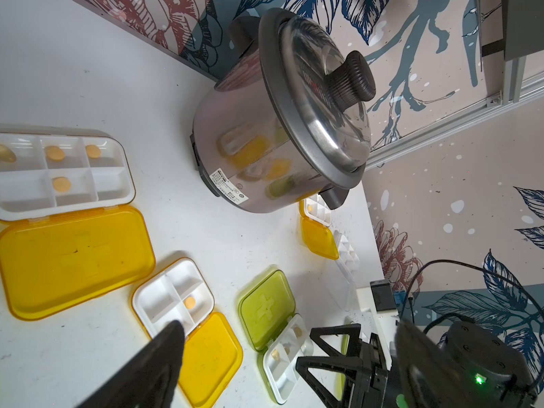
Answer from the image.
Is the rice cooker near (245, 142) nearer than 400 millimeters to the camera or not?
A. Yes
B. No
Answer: A
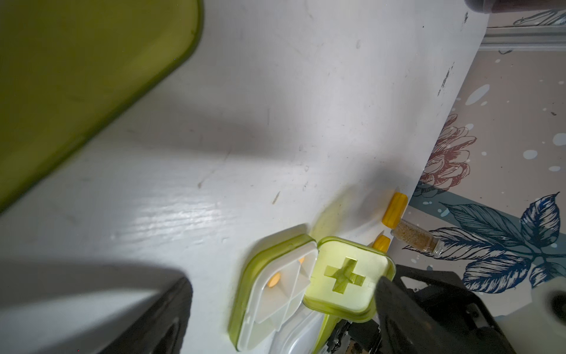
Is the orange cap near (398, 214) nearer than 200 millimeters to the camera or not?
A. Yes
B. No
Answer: B
